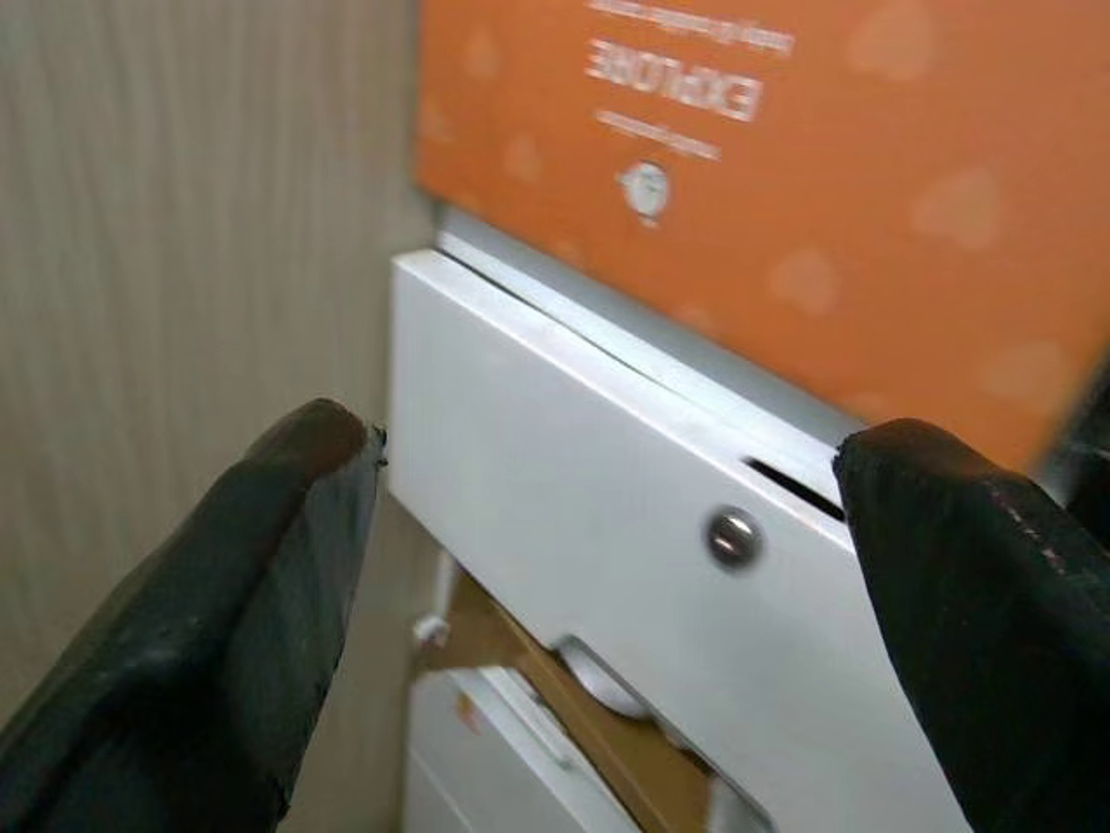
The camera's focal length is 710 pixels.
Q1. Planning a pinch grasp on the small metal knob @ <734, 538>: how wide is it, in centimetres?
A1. 1.9 centimetres

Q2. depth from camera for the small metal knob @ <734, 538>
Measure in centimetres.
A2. 22.8 centimetres

